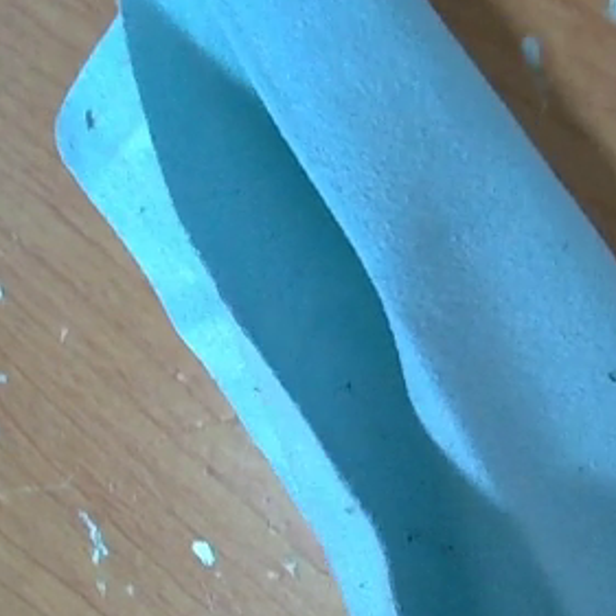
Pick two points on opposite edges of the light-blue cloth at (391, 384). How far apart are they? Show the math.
Physical span ≈ 5.2 cm
Opposite edges: (275, 465), (600, 240)
Span in pixels = √((600 - 275)² + (465 - 240)²) = 395 px
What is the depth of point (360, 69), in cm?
9.9
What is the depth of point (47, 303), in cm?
15.0
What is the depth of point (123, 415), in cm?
14.6
